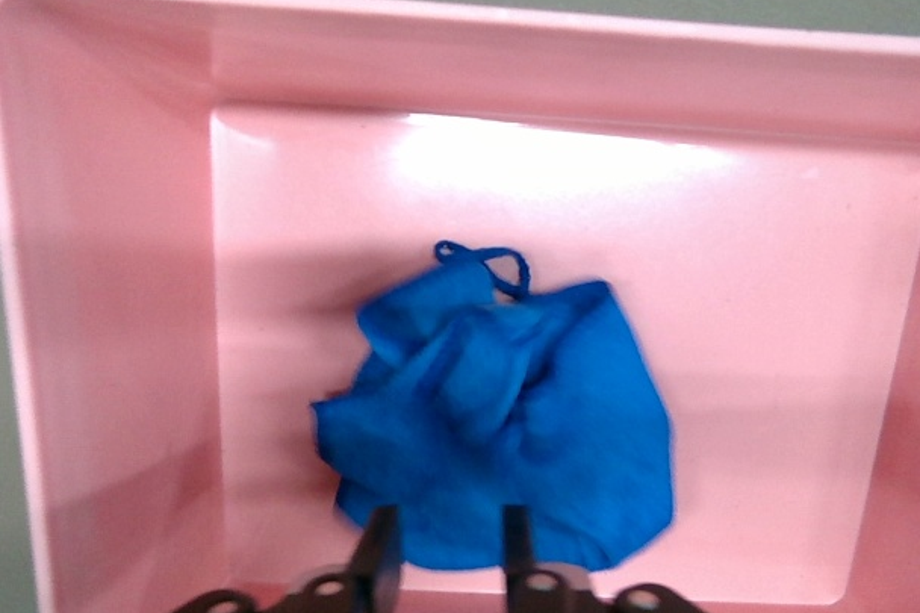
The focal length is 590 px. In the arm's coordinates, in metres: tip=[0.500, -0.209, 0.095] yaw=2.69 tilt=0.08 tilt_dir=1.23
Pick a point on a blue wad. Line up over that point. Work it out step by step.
Blue wad: pixel (507, 413)
Going straight down, the gripper lands at: (457, 434)
Error right in the picture: about 0.021 m
Error up in the picture: about 0.008 m
Picture right, in the arm's axes = (cos(yaw), sin(yaw)) = (cos(2.69), sin(2.69)) = (-0.900, 0.436)
Picture up, in the arm's axes = (-sin(yaw), cos(yaw)) = (-0.436, -0.900)
Move = error right * picture right + error up * picture up = 0.021 * (-0.900, 0.436) + 0.008 * (-0.436, -0.900) = (-0.022, 0.002) m
Target = tip + move = (0.500, -0.209) + (-0.022, 0.002) = (0.478, -0.207) m
Length of the move = sqrt((-0.022)^2 + 0.002^2) = 0.022 m
Already lined up (within 0.02 m)? 0.022 >= 0.02, so no
